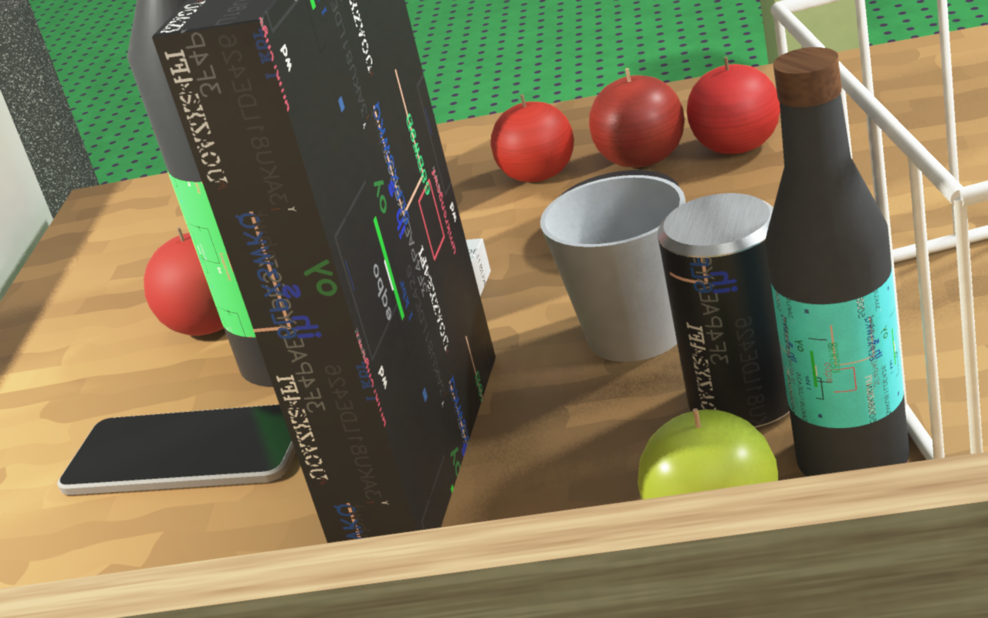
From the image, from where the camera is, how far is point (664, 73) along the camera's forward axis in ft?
9.719

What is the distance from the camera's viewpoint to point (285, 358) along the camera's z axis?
75.5cm

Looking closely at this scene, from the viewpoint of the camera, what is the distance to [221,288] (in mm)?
980

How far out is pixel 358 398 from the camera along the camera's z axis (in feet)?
2.492

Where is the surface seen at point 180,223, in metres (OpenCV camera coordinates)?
(-0.264, -0.072, 1.272)

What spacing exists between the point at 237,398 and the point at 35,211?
18.73 inches

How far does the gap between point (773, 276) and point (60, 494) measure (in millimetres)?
478

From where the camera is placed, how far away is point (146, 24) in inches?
35.40

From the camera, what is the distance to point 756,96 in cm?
111.9

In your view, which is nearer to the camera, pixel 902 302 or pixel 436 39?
pixel 902 302

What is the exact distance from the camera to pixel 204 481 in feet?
3.027

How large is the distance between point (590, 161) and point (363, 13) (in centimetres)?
43.9

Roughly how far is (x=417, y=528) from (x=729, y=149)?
1.526 ft

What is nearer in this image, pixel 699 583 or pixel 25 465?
pixel 699 583

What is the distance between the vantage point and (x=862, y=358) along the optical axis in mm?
754

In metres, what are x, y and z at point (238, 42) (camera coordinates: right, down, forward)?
(-0.113, -0.117, 0.665)

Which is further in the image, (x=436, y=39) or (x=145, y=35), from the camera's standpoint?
(x=436, y=39)
